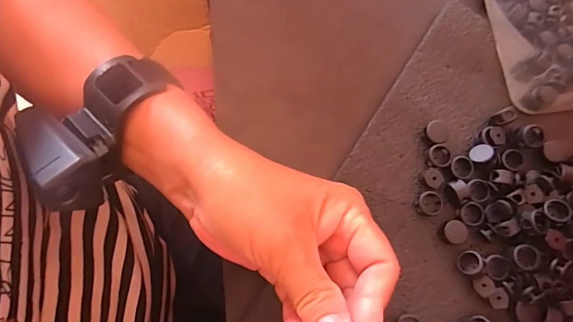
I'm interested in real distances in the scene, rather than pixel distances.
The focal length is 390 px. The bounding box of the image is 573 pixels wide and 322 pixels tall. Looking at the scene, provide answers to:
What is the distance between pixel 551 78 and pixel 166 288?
0.378 meters

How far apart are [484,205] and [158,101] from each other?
0.227 meters

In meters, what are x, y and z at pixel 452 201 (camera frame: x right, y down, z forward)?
(0.119, 0.029, 0.283)

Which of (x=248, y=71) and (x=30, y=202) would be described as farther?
(x=248, y=71)

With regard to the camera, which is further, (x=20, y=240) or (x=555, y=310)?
(x=555, y=310)

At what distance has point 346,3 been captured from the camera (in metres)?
0.326

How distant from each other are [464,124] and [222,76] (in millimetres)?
188

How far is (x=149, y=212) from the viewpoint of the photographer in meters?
0.388

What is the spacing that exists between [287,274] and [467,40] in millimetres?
241

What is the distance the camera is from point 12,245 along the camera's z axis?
0.684ft

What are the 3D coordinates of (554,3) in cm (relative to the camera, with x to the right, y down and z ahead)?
(21.6, -12.7, 31.8)

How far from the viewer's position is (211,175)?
193 mm

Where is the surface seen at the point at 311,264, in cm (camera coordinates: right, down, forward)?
(1.1, 4.8, 18.3)

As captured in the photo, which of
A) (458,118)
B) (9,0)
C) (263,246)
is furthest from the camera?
(458,118)

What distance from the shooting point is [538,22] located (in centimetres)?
31.3

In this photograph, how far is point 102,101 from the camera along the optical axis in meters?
0.216

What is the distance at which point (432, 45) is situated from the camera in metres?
0.307

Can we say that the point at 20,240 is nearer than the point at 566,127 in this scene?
Yes

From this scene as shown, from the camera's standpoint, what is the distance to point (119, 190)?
0.332 m

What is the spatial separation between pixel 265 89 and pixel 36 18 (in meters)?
0.155

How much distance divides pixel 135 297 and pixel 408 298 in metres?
0.218

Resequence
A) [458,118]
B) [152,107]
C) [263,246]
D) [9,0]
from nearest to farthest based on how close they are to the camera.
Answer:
[263,246]
[152,107]
[9,0]
[458,118]

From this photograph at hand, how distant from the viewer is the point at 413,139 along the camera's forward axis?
291 mm
